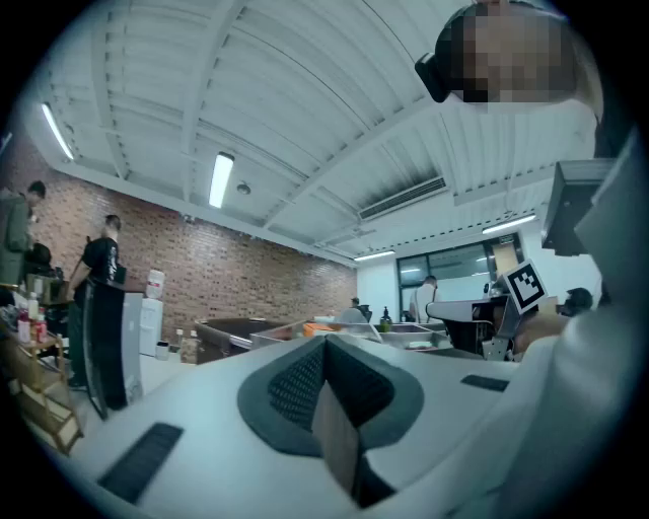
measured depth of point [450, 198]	76.8 in
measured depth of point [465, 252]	145.6 in
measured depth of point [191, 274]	112.8 in
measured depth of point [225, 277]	132.0 in
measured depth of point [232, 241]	143.5 in
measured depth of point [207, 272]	122.4 in
